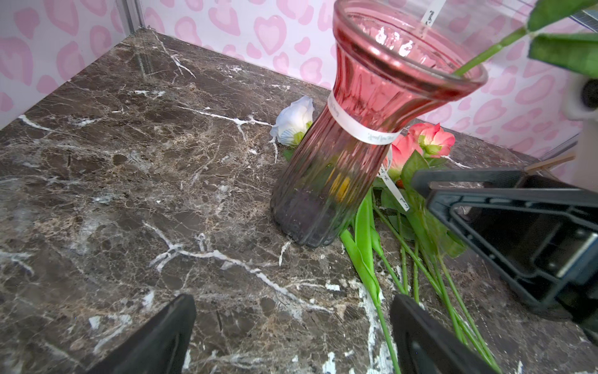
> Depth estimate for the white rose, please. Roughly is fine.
30 cm
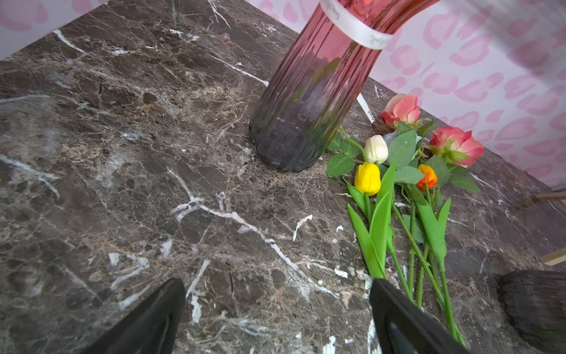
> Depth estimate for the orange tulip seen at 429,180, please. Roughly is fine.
32 cm
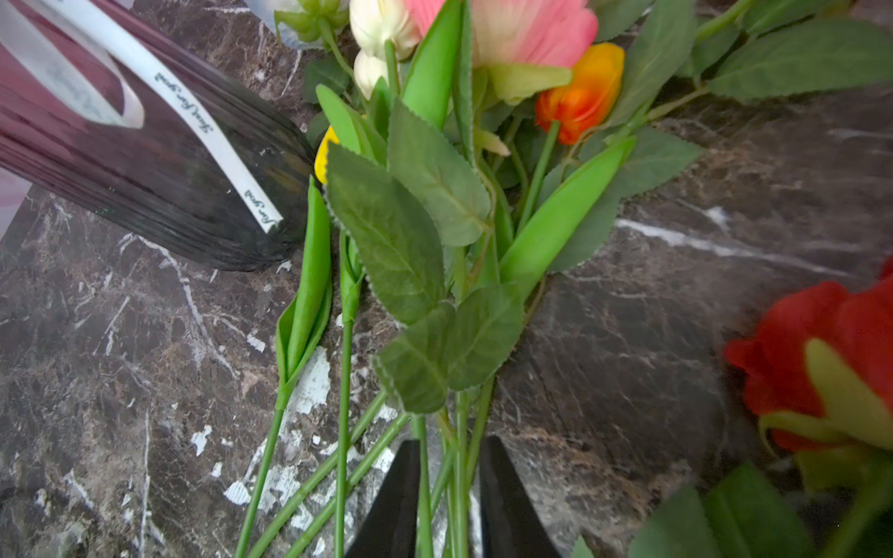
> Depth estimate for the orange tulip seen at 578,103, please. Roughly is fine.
14 cm
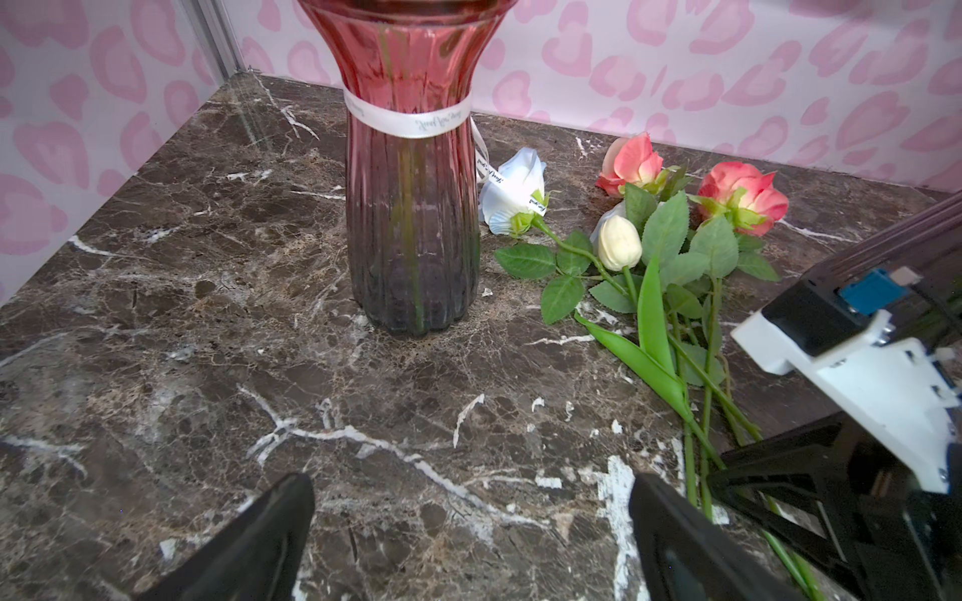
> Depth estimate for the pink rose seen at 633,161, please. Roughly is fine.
36 cm
